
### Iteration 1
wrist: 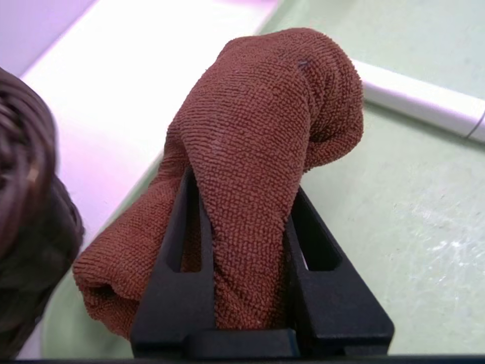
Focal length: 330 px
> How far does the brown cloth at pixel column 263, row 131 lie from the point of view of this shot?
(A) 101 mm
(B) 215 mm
(A)
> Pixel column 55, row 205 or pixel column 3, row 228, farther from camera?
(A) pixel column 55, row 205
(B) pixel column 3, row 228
(A)

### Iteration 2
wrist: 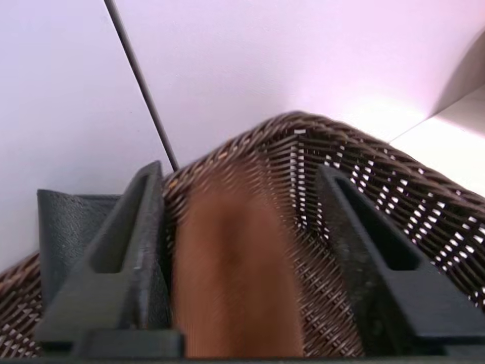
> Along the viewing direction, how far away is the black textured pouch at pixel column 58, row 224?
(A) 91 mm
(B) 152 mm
(B)
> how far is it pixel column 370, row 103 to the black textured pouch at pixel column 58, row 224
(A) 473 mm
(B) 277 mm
(B)
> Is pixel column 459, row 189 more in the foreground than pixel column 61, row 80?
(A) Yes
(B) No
(B)

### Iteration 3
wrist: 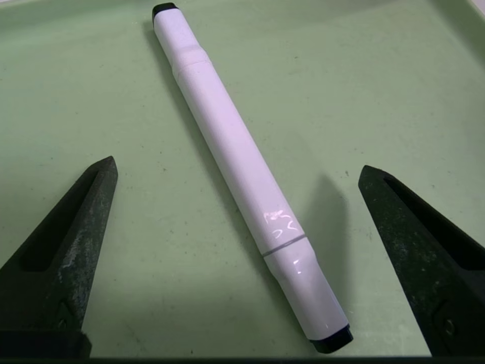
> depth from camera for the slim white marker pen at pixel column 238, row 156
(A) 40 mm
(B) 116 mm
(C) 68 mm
(B)
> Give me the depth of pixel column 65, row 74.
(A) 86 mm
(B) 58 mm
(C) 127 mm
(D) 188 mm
(C)
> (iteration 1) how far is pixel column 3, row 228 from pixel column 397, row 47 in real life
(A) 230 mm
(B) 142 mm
(A)
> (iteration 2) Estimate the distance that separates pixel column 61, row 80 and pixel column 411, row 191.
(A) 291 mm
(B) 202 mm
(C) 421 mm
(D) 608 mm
(B)
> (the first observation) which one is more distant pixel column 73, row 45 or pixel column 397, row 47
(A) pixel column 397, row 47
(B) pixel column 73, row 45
(B)
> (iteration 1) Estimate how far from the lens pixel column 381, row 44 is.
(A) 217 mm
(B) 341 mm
(A)
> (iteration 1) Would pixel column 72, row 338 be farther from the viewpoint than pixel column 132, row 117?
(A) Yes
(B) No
(B)
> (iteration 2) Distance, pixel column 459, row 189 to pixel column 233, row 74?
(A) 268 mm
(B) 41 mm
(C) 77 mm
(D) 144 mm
(D)
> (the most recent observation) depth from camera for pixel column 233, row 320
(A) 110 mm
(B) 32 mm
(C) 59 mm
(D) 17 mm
(A)
